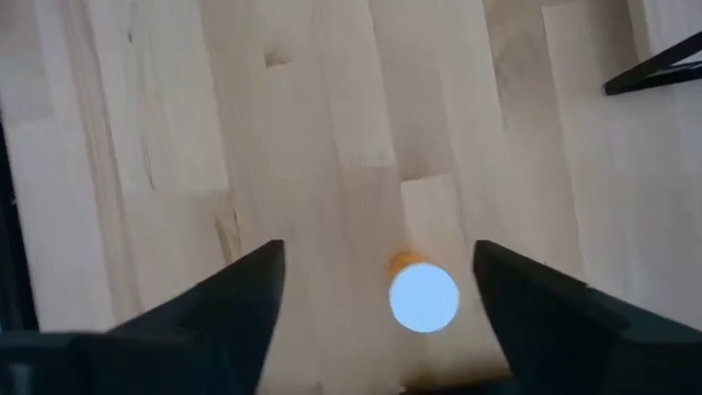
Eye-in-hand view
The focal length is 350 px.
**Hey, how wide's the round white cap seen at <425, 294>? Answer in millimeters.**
Around 45 mm

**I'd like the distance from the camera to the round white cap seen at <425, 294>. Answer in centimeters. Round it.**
Around 23 cm

